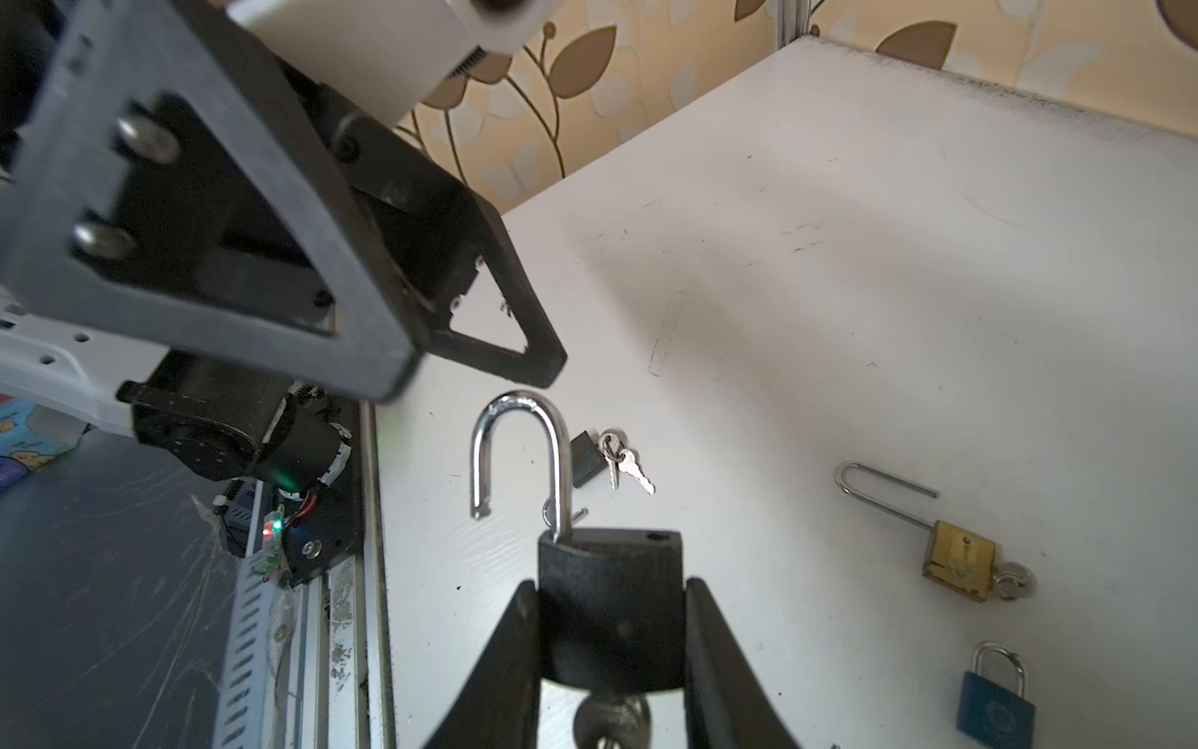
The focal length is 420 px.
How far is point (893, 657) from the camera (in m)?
0.214
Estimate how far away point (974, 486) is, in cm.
24.5
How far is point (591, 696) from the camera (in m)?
0.087
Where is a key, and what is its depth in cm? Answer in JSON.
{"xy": [610, 716], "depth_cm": 8.4}
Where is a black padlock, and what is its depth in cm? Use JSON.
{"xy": [610, 565], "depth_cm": 8.7}
